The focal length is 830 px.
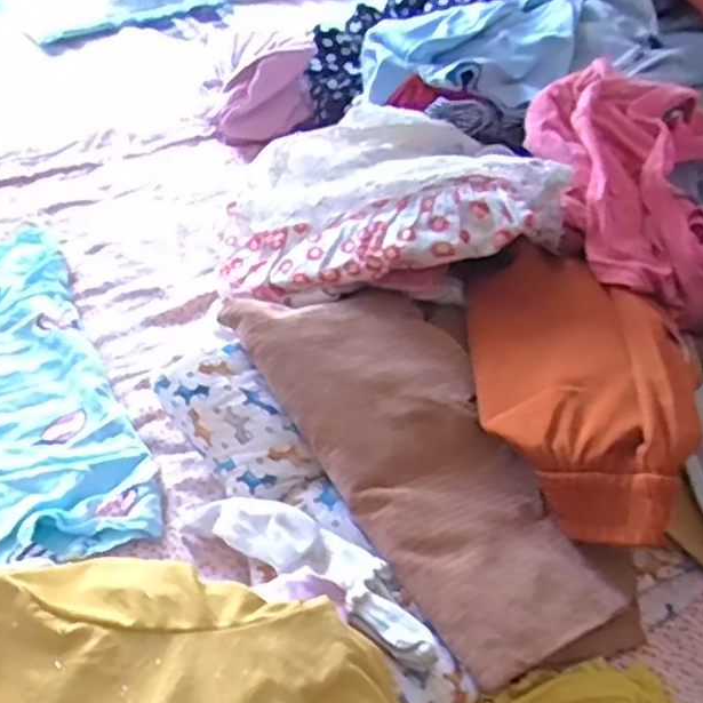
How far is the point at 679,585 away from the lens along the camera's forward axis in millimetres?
571

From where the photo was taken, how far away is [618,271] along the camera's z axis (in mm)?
648

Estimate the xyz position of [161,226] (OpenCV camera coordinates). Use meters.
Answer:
(-0.204, -0.133, 0.913)

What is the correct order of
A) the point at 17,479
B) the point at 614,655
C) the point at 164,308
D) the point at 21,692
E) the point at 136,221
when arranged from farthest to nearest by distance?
the point at 136,221, the point at 164,308, the point at 17,479, the point at 614,655, the point at 21,692

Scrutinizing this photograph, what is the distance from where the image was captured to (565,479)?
53.6 cm

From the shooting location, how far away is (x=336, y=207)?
2.253ft

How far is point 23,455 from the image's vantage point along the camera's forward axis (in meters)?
0.64

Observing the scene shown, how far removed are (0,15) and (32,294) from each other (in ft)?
2.56

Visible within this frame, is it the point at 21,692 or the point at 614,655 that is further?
the point at 614,655

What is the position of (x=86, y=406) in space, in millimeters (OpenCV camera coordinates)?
(-219, 46, 690)

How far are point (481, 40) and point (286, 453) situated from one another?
0.51 m

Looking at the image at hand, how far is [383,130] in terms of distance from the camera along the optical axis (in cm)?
73.2

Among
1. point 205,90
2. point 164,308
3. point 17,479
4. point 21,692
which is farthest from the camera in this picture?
point 205,90

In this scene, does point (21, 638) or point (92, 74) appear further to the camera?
point (92, 74)

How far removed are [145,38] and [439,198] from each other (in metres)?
0.78

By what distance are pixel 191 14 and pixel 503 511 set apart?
42.39 inches

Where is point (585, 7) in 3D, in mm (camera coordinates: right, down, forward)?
(250, -364, 918)

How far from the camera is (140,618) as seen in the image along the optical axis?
41.7 centimetres

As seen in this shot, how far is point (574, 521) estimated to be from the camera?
54.5cm

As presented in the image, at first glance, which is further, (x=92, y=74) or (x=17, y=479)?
(x=92, y=74)

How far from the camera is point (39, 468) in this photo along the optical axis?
631 millimetres

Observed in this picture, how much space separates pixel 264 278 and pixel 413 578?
0.974 feet

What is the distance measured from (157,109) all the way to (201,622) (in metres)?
0.81
